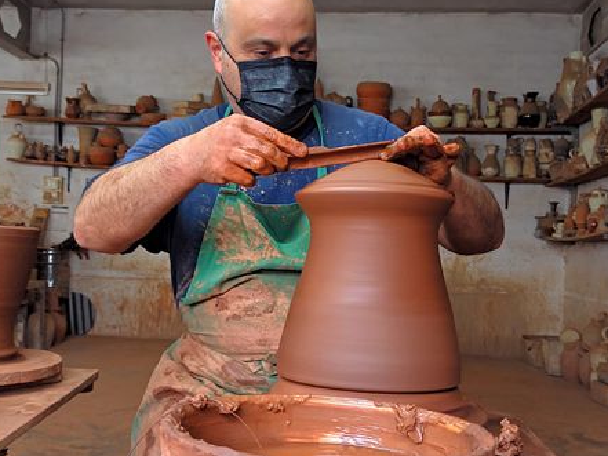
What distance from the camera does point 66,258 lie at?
8256 millimetres

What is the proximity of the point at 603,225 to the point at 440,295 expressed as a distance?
518 centimetres

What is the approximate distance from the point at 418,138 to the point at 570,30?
7262 millimetres

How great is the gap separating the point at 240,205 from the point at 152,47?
6.82 m

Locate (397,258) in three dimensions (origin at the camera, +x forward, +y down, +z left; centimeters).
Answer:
(130, 6, -17)

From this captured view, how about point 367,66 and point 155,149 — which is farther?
point 367,66

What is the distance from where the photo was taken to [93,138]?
8.09 metres

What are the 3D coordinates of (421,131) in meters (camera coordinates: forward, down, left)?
(1.43, -0.19, -0.23)

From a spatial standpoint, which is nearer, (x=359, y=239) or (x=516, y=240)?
(x=359, y=239)

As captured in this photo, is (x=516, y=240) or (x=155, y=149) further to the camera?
(x=516, y=240)

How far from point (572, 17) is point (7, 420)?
758cm

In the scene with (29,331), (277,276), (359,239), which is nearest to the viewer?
(359,239)

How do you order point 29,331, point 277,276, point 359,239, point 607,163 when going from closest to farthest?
point 359,239, point 277,276, point 607,163, point 29,331

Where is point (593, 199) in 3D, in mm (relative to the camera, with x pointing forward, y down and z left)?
(6419, -257, -2580)

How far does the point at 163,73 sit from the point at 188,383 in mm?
6826

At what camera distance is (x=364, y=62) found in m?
8.11

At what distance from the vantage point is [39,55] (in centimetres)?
835

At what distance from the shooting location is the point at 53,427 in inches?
175

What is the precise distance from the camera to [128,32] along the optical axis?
835 centimetres

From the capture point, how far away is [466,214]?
74.3 inches

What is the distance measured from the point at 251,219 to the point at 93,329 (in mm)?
6801

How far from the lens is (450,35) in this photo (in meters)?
8.03

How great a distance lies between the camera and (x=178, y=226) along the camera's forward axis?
210 centimetres
